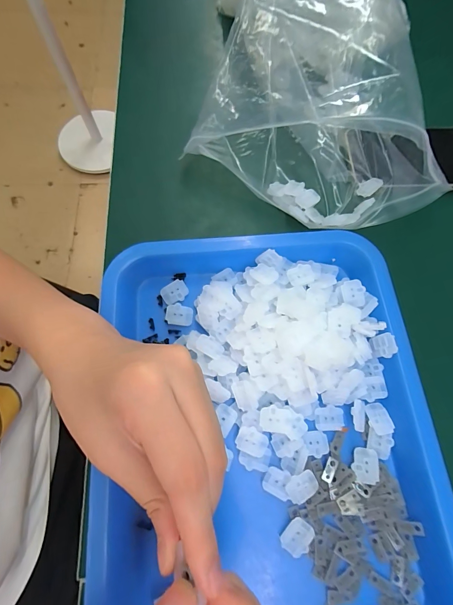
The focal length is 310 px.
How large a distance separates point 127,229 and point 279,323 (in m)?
0.161

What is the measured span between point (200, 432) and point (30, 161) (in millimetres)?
1294

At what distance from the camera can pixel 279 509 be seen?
0.715 feet

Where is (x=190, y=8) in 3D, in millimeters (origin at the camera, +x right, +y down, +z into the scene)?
(-45, -375, 370)

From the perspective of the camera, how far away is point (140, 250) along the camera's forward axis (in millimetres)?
244

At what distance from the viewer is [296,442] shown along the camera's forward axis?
220 millimetres

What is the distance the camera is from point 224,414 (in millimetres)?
228

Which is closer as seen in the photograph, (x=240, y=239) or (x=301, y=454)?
(x=301, y=454)

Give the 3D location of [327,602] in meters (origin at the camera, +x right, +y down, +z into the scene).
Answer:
(0.063, 0.186, 0.206)

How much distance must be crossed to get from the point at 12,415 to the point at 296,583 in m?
0.329

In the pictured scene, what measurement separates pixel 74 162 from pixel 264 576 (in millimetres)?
1221

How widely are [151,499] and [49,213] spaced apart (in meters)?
1.143

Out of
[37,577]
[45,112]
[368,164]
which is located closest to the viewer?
[368,164]

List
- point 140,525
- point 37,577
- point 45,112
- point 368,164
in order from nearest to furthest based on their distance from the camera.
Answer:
1. point 140,525
2. point 368,164
3. point 37,577
4. point 45,112

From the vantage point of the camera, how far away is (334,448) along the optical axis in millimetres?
230

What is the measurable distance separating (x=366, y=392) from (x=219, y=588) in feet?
0.525

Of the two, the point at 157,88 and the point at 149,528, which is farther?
the point at 157,88

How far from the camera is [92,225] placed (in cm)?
104.9

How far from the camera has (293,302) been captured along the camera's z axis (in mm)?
232

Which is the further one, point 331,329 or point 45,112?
point 45,112

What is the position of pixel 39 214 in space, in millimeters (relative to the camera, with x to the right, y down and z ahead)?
(-647, -309, 1055)

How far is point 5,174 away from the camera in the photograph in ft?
3.529

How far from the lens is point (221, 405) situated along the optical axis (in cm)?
23.0
